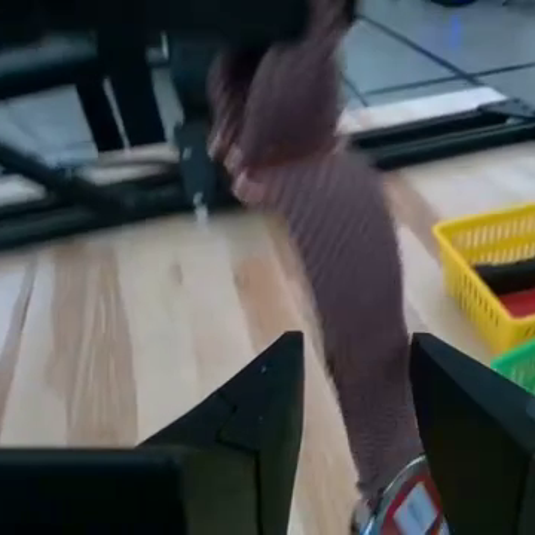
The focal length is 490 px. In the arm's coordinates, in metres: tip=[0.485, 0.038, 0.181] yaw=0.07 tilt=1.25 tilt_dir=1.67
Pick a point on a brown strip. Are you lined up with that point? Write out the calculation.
Brown strip: pixel (335, 237)
Spot straight below the gripper: (358, 352)
Gap right in the image ≈ -0.005 m
Gap up in the image ≈ 0.006 m
Image right, in the arm's axes = (cos(yaw), sin(yaw)) = (cos(0.07), sin(0.07)) = (0.998, 0.070)
Image up, in the arm's axes = (-sin(yaw), cos(yaw)) = (-0.070, 0.998)
Move = gap right * image right + gap up * image up = -0.005 * (0.998, 0.070) + 0.006 * (-0.070, 0.998) = (-0.005, 0.006) m
New position = tip + move = (0.485, 0.038) + (-0.005, 0.006) = (0.480, 0.044) m
Length of the move = sqrt((-0.005)^2 + 0.006^2) = 0.008 m
Lined up (within 0.02 m)? 0.008 < 0.02, so yes
